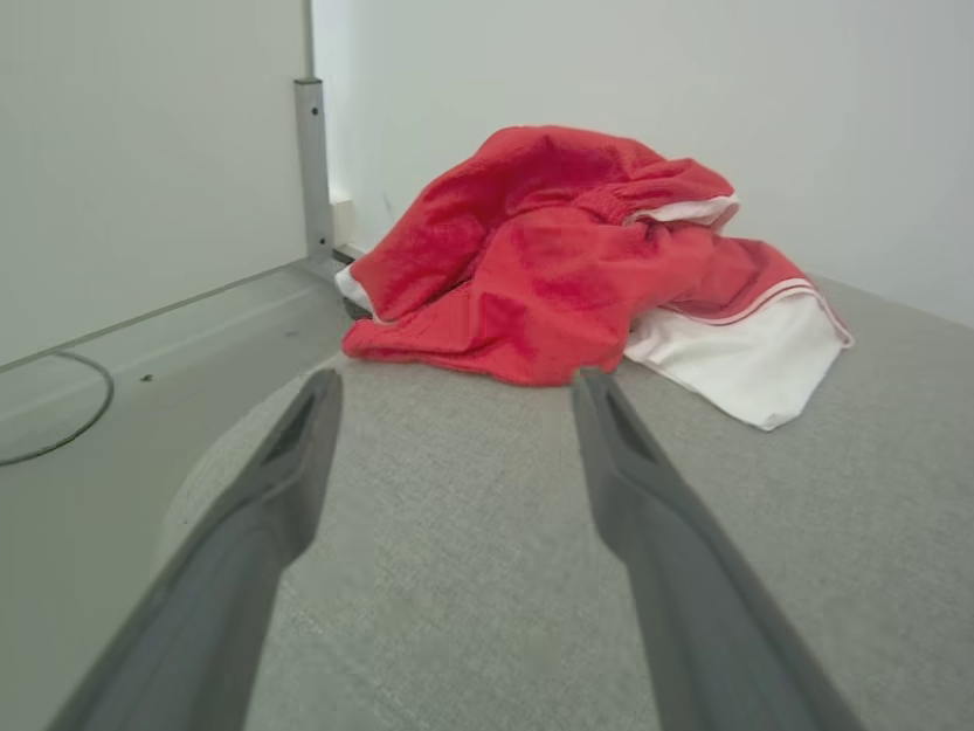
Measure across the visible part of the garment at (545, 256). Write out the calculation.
Real span ~ 29.8 cm
Edges: (391, 230), (827, 306)
Span in the image = sqrt((827 - 391)**2 + (306 - 230)**2) = 443 px
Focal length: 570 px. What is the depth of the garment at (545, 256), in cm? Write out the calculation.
Distance = focal length * real span / span in the image = 570 * 29.8 / 443 = 38.3 cm
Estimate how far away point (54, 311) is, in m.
0.792
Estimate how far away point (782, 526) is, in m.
0.253
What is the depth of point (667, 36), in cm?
66.0
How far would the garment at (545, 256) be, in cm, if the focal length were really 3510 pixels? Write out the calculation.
Distance = focal length * real span / span in the image = 3510 * 29.8 / 443 = 236.1 cm
